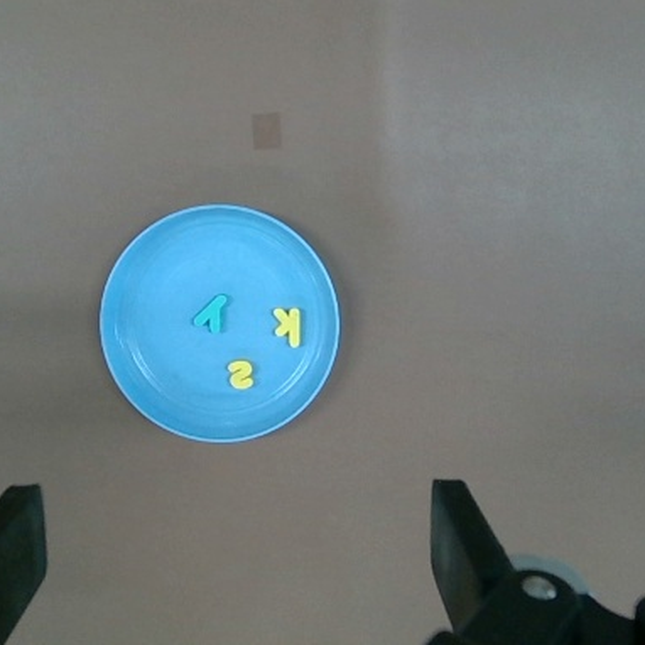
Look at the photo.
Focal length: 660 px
Prompt: The blue plate located at (161,377) within 19 centimetres of the fingers' ends?
[a] Yes
[b] No
Response: b

